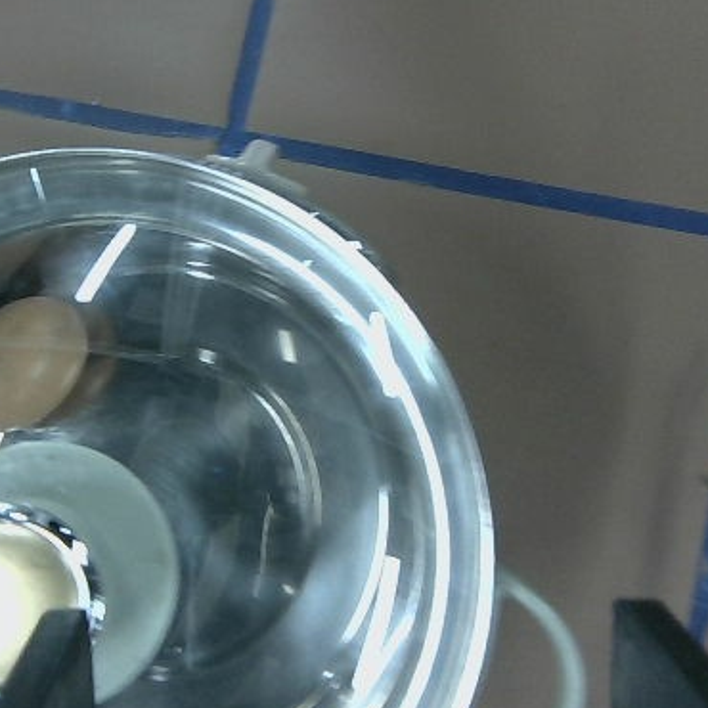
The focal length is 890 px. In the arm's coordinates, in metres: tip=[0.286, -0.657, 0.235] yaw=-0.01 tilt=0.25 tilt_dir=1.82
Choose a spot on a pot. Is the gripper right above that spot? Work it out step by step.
Pot: pixel (108, 383)
Spot straight below the gripper: (347, 522)
Error right in the image ≈ -0.095 m
Error up in the image ≈ 0.055 m
Image right, in the arm's axes = (cos(yaw), sin(yaw)) = (cos(-0.01), sin(-0.01)) = (1.000, -0.010)
Image up, in the arm's axes = (-sin(yaw), cos(yaw)) = (0.010, 1.000)
Move = error right × image right + error up × image up = -0.095 × (1.000, -0.010) + 0.055 × (0.010, 1.000) = (-0.094, 0.056) m
Target = tip + move = (0.286, -0.657) + (-0.094, 0.056) = (0.192, -0.601) m
Distance to move = √((-0.094)² + 0.056²) = 0.109 m
Lined up (within 0.02 m)? 0.109 ≥ 0.02, so no
